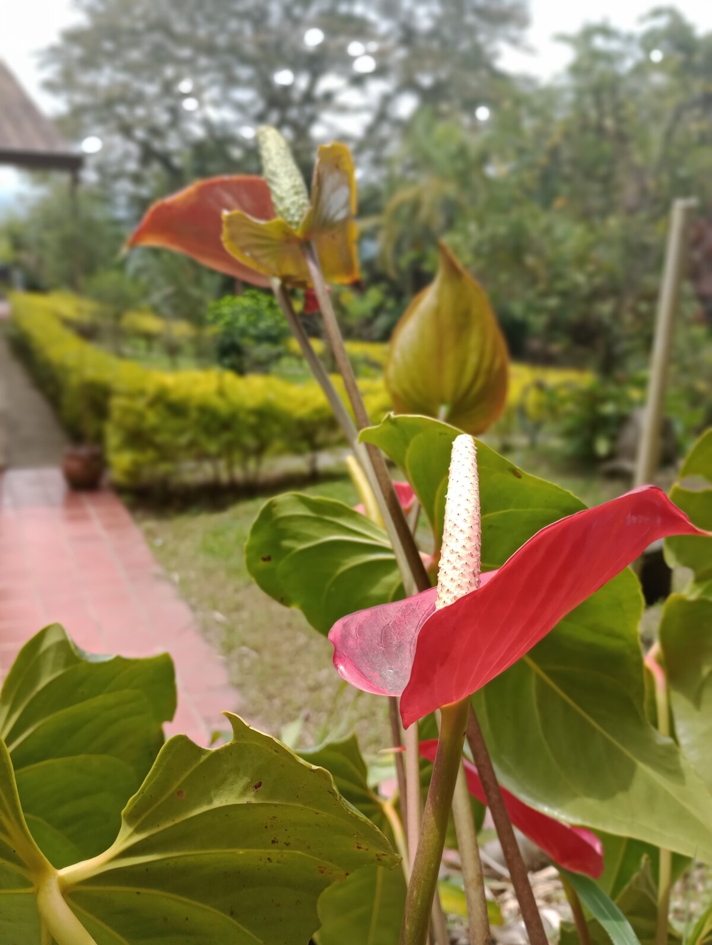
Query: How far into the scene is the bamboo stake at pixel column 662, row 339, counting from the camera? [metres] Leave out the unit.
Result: 4.271
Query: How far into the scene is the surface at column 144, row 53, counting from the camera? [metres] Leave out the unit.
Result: 5.075
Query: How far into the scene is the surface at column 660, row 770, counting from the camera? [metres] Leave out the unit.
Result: 2.390
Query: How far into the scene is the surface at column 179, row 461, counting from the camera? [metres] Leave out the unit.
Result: 4.904
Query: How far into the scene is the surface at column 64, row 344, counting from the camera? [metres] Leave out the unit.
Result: 5.353
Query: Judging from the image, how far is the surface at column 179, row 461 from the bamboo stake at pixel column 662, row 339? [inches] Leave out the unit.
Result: 82.9
